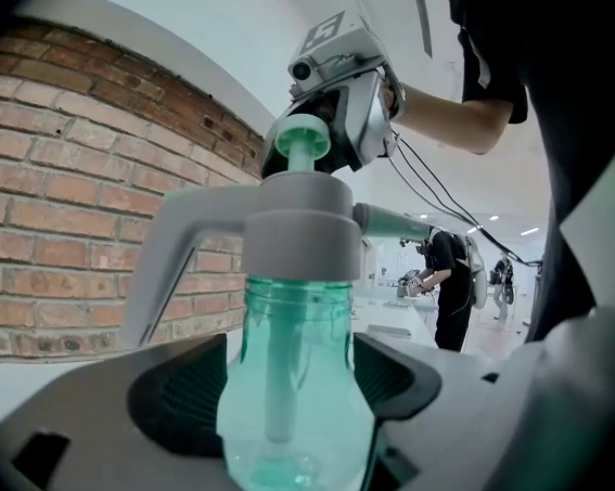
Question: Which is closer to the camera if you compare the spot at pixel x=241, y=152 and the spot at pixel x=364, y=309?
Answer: The spot at pixel x=241, y=152

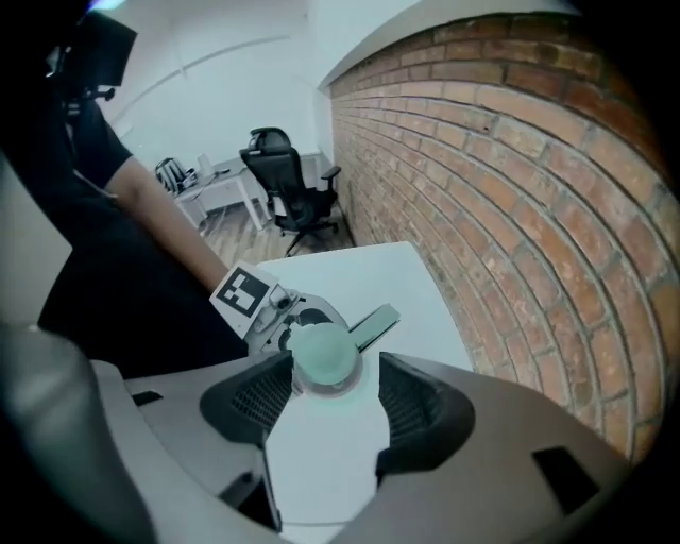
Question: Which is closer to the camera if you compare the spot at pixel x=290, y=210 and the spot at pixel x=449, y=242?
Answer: The spot at pixel x=449, y=242

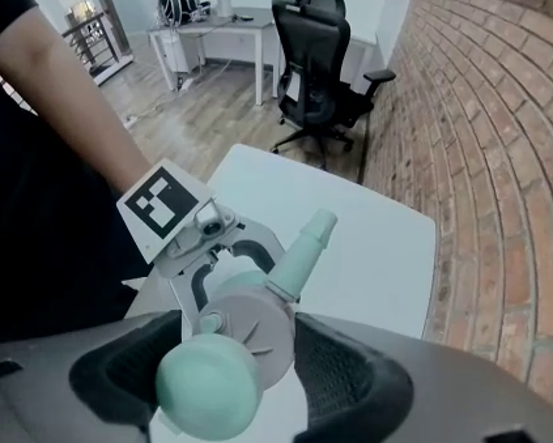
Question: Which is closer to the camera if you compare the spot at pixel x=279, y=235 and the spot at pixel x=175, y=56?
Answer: The spot at pixel x=279, y=235

